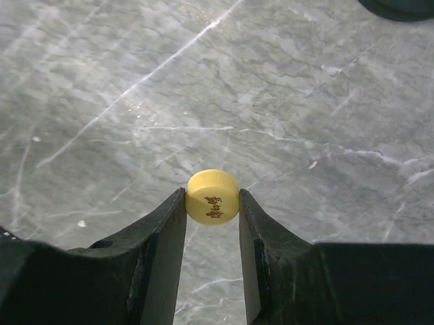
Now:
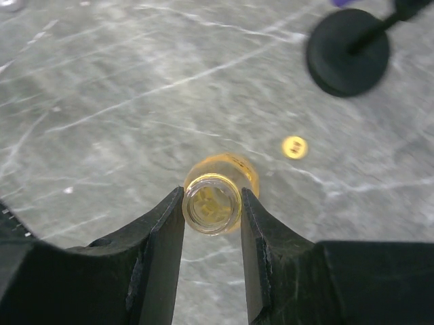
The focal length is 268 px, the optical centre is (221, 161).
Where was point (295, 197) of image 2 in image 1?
[356, 189]
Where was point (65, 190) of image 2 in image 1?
[79, 224]
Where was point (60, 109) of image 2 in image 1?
[39, 138]
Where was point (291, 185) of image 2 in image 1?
[349, 175]
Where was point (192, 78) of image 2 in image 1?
[175, 55]
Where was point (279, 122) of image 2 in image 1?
[317, 88]
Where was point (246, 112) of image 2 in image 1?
[263, 85]
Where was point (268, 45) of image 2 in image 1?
out of view
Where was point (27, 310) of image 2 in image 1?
on the gripper
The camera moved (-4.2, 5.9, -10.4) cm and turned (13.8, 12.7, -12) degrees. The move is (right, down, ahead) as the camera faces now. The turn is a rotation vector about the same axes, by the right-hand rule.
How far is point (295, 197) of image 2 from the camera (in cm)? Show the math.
In image 1: (356, 189)
Lens distortion: small
Without the rotation = (356, 189) rotated by (-13.8, -12.7, 12) degrees = (279, 274)
Disparity in y = 274 - 197 = 77 px
Pixels from centre = 274 - 161 = 113 px
Depth = (focal length · move down - pixels from centre · move ahead) / disparity = (268 · 5.9 - 113 · (-10.4)) / 77 = (1581.2 - (-1175.2)) / 77 = 2756.4 / 77 = 35.8 cm
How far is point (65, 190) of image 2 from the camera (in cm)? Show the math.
In image 1: (79, 224)
Lens distortion: small
Without the rotation = (79, 224) rotated by (-13.8, -12.7, 12) degrees = (-48, 268)
Disparity in x = -48 - 65 = -113 px
Pixels from centre = -48 - 221 = -269 px
Depth = (focal length · move right - pixels from centre · move ahead) / disparity = (268 · (-4.2) - (-269) · (-10.4)) / (-113) = (-1125.6 - 2797.6) / (-113) = -3923.2 / (-113) = 34.7 cm
